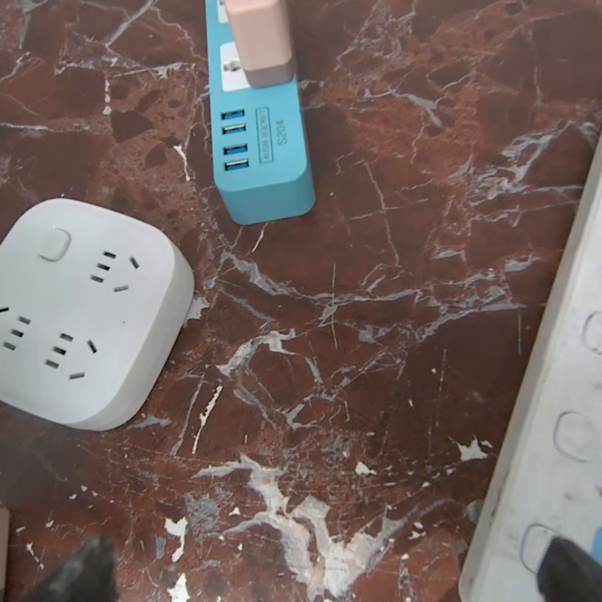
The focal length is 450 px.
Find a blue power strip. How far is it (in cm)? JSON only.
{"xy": [262, 169], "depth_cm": 23.0}
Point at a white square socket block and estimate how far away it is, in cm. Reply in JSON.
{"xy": [77, 307], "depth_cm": 21.6}
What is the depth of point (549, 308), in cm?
20.9
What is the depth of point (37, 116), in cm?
30.0
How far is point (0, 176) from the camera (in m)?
0.287
